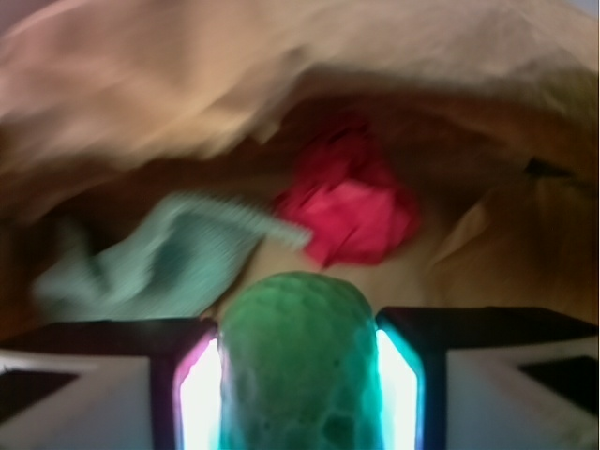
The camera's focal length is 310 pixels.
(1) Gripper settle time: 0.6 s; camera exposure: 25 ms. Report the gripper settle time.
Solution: 0.6 s
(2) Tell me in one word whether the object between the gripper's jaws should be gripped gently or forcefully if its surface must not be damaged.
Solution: Gently
(3) From where the camera is, is pixel (420, 209) the more distant one compared to the red paper wad at pixel (351, 211)?
Solution: Yes
(4) If I'm looking through this camera, how far away is pixel (359, 157), in mm?
Solution: 109 millimeters
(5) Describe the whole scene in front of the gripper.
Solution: The camera looks into what appears to be a crumpled brown paper bag or similar brown paper. Inside are a crumpled red wad and a pale blue-green piece of cloth-like or paper-like material. In the foreground, a rounded green object sits between the gripper's brightly lit jaws.
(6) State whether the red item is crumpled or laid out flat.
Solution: The red item is crumpled.
(7) How far away from the viewer does pixel (63, 314) sit, in mm?
Solution: 142 millimeters
(8) Along the viewing direction, how far away is pixel (205, 306), in mm?
Solution: 136 millimeters
